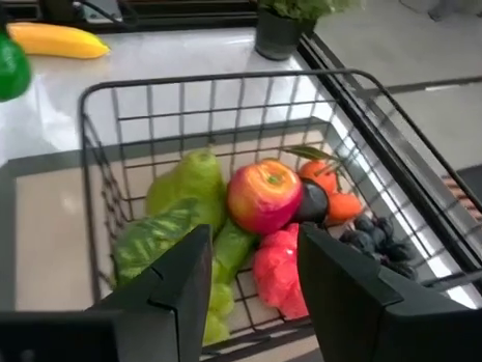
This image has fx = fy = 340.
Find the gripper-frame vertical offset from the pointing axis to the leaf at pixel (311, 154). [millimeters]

42 mm down

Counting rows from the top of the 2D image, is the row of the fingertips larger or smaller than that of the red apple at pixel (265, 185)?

Larger

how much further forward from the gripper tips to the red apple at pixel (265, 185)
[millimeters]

161 mm

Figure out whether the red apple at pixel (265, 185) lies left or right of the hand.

Right

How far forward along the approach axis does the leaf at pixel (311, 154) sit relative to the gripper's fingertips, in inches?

10.1 in

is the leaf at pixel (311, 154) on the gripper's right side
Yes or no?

Yes

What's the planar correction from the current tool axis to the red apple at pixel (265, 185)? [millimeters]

18 mm to the right, then 42 mm down

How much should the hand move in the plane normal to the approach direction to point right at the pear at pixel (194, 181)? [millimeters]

40 mm to the left, then 39 mm down

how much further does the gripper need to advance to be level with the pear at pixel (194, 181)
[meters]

0.163 m

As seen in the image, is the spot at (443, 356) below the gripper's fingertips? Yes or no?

Yes

